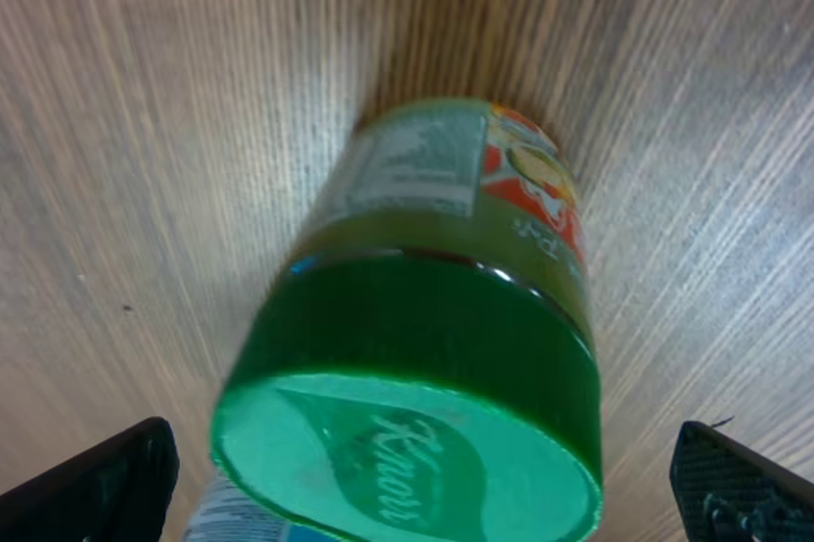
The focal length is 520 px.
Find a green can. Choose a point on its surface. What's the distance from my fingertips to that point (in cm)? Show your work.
Where the fingertips would meet: pixel (423, 444), depth ≈ 9.5 cm
Green can: pixel (406, 417), depth ≈ 7.1 cm
Forward = object depth - fingertip depth = 7.1 - 9.5 = -2.4 cm
Right of the fingertips ≈ -0.2 cm
Down from the fingertips ≈ -1.3 cm
Distance = √(forward² + right² + down²) = √((-2.4)² + (-0.2)² + (-1.3)²) = 2.7 cm
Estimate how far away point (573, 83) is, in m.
0.120
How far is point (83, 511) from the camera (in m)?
0.070
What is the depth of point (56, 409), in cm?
29.4
